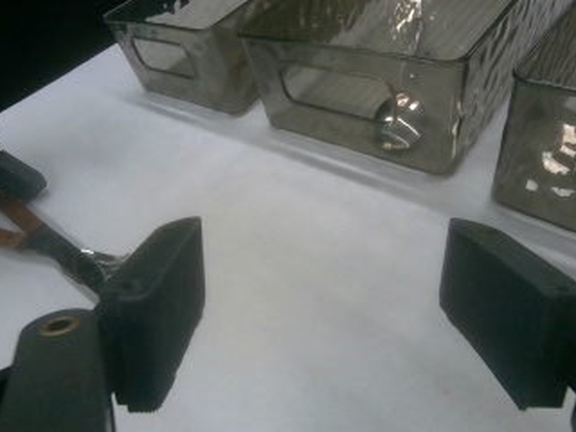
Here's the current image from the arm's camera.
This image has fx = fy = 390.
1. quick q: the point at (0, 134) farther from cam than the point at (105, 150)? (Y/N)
Y
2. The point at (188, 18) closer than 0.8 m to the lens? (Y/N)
Y
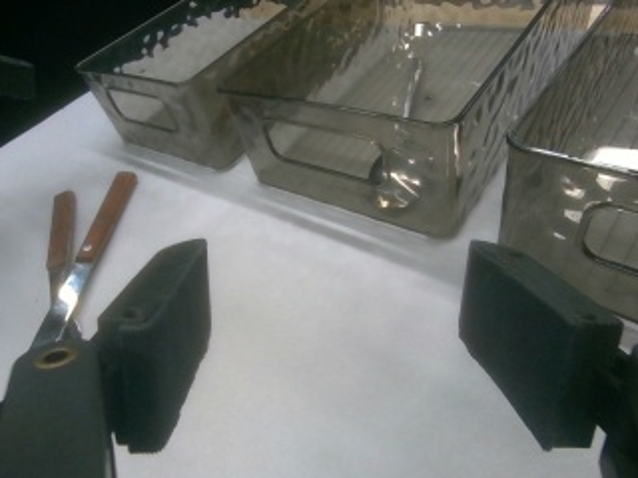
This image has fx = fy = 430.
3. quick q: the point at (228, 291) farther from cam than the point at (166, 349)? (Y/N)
Y
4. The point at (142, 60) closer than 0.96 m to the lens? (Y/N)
Y
